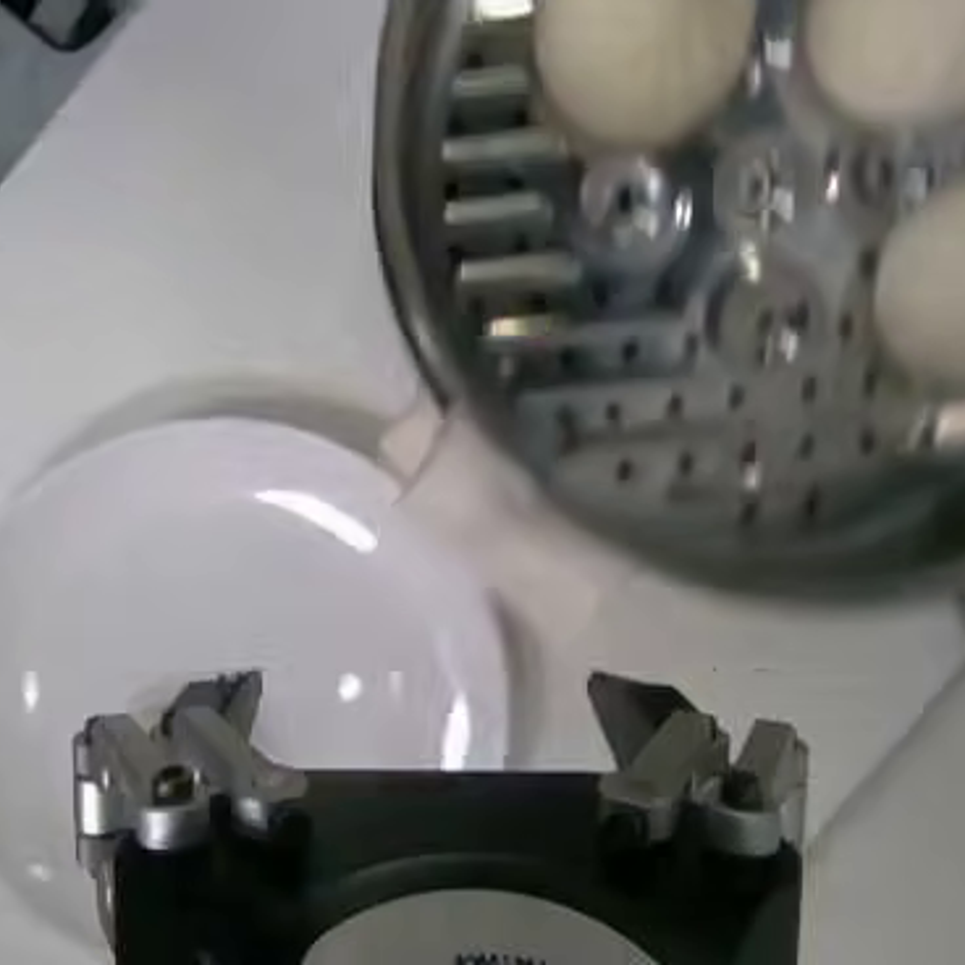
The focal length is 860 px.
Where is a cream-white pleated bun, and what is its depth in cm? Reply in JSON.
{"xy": [643, 61], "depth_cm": 28.4}
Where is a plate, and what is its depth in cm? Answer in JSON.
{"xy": [211, 551], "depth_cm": 47.8}
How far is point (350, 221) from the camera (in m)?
0.47
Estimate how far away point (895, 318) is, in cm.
31.7
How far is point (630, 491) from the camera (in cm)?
34.0
